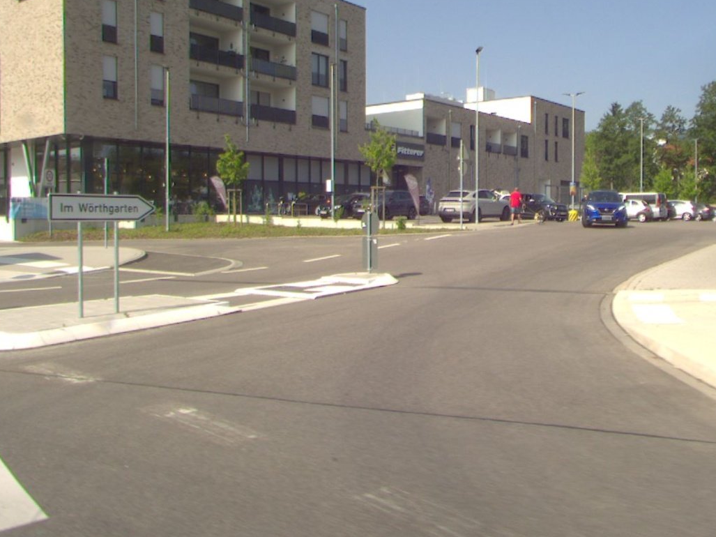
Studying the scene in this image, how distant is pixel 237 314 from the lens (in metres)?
12.2

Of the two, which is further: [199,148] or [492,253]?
[199,148]

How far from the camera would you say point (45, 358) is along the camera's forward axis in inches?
346

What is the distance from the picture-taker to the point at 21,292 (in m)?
16.6

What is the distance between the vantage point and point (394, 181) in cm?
6457

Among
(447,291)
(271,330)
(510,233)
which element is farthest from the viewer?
(510,233)

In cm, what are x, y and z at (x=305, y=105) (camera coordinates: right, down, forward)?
(-387, -1169, 5129)

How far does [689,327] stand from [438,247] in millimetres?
15243

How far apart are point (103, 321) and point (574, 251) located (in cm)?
1500

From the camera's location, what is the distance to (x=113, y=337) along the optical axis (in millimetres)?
10337

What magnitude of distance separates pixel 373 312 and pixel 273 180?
41.1 m

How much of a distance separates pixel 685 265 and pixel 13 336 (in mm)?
14579

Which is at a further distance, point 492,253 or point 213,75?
point 213,75

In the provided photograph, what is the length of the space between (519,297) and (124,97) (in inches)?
1338

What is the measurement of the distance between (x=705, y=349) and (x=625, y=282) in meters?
7.87

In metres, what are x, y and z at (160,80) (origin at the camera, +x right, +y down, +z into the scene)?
(-11.90, -11.03, 42.94)

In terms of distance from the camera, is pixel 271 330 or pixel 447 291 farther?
pixel 447 291

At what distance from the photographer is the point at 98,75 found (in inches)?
1577

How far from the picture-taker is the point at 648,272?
50.9ft

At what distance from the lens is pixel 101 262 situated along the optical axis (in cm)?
2313

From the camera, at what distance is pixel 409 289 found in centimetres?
1531

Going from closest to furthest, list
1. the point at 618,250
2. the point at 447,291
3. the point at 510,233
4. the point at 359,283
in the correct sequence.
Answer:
the point at 447,291, the point at 359,283, the point at 618,250, the point at 510,233

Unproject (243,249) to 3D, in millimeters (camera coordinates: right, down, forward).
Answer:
(-4332, -730, 27342)
